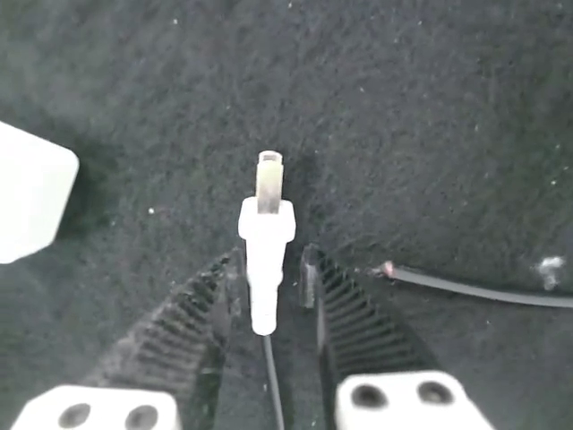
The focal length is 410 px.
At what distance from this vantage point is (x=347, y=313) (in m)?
0.10

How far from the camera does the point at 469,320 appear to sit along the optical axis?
0.13m

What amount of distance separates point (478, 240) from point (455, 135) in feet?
0.11

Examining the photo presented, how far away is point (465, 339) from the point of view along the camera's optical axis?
135 millimetres

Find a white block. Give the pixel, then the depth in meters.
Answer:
(27,206), 0.098 meters

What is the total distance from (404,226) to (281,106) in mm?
52

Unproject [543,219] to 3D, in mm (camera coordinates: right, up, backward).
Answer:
(81, -3, -126)

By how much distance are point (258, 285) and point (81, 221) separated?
5.5 cm

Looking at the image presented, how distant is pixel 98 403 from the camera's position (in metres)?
0.07

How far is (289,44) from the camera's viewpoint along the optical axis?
110 millimetres

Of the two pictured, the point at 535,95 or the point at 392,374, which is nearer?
the point at 392,374

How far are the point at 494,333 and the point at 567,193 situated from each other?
0.05 metres

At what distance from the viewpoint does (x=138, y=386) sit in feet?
0.26

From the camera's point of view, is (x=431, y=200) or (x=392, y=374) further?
(x=431, y=200)

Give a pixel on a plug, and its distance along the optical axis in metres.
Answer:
[268,225], 0.108 metres

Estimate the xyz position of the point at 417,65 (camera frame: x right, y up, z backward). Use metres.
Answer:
(0.038, 0.040, -0.113)

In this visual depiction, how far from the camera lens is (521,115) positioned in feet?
0.39

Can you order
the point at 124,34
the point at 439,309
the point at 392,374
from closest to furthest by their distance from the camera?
1. the point at 392,374
2. the point at 124,34
3. the point at 439,309

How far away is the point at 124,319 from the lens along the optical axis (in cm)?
12.7
